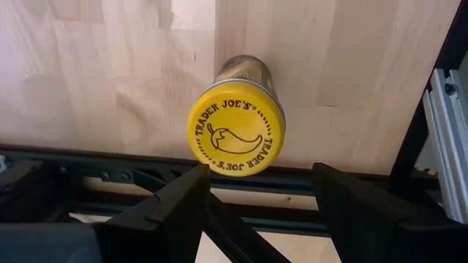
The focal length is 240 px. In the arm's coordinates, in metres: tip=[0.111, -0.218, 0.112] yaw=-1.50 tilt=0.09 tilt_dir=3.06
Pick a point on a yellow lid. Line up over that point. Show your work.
Yellow lid: pixel (235, 136)
Spot straight below the gripper: (256, 162)
Gap right in the image ≈ -0.010 m
Gap up in the image ≈ 0.014 m
Image right, in the arm's axes = (cos(yaw), sin(yaw)) = (cos(-1.50), sin(-1.50)) = (0.071, -0.997)
Image up, in the arm's axes = (-sin(yaw), cos(yaw)) = (0.997, 0.071)
Move = gap right × image right + gap up × image up = -0.010 × (0.071, -0.997) + 0.014 × (0.997, 0.071) = (0.013, 0.011) m
Goal = tip + move = (0.111, -0.218) + (0.013, 0.011) = (0.124, -0.207) m
Length of the move = √(0.013² + 0.011²) = 0.017 m
Lined up before moving (within 0.02 m)? 0.017 < 0.02, so yes
